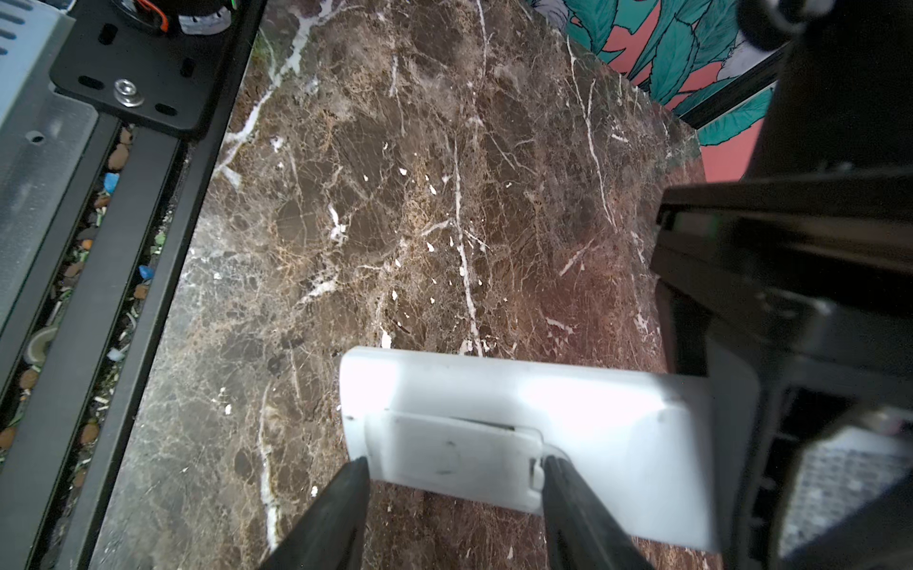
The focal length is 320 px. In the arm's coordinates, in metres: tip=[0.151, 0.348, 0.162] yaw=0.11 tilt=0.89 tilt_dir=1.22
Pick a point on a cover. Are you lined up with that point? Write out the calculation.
Cover: pixel (474, 442)
Where the gripper would land if lowered straight down: (428, 469)
Error right in the picture ~ 0.009 m
Error up in the picture ~ 0.008 m
Picture right, in the arm's axes = (cos(yaw), sin(yaw)) = (cos(0.11), sin(0.11)) = (0.994, 0.110)
Picture up, in the arm's axes = (-sin(yaw), cos(yaw)) = (-0.110, 0.994)
Move = error right * picture right + error up * picture up = 0.009 * (0.994, 0.110) + 0.008 * (-0.110, 0.994) = (0.008, 0.009) m
Goal = tip + move = (0.151, 0.348) + (0.008, 0.009) = (0.159, 0.357) m
Distance to move = sqrt(0.008**2 + 0.009**2) = 0.012 m
Lined up (within 0.02 m)? 0.012 < 0.02, so yes
